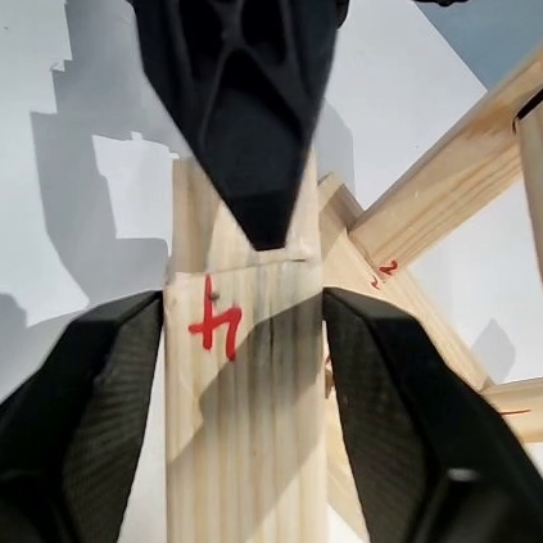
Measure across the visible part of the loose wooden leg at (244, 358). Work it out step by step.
Physical span ~ 3.7 cm
Endpoints: (166, 359), (324, 358)
Span in the image = sqrt((324 - 166)**2 + (359 - 358)**2) = 158 px
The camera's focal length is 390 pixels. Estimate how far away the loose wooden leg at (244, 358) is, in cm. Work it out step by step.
Depth = focal length * physical span / span in the image = 390 * 3.7 / 158 = 9.1 cm
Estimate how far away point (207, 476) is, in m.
0.089
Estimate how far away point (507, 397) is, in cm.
23.9
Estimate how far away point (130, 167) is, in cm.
17.9
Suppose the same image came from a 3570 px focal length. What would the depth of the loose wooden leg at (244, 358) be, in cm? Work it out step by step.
Depth = focal length * physical span / span in the image = 3570 * 3.7 / 158 = 83.6 cm
